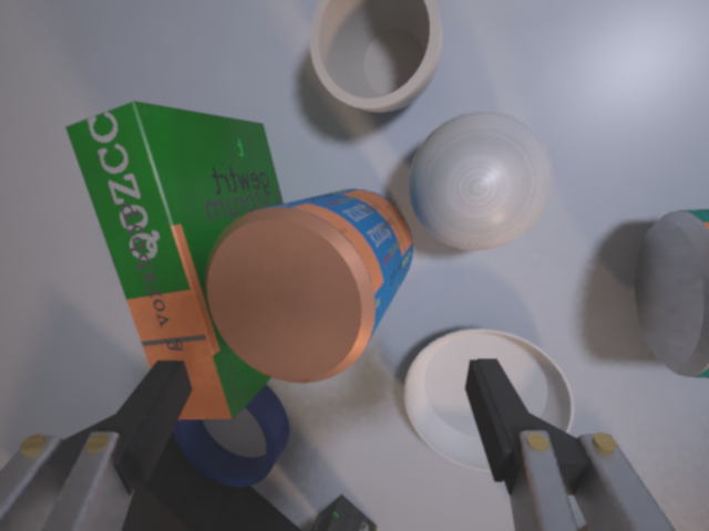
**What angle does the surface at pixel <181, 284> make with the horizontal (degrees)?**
0°

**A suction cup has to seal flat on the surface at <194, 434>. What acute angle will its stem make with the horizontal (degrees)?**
0°

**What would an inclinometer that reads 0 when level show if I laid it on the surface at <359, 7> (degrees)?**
83°

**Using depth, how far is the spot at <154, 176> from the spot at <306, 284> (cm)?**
7.9cm

